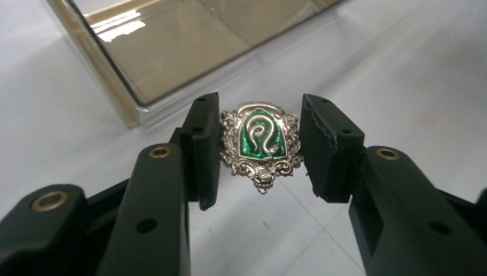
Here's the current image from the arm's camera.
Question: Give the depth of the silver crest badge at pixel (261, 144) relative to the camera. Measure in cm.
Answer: 8.7 cm.

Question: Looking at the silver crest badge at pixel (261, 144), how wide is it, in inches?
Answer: 1.1 in.

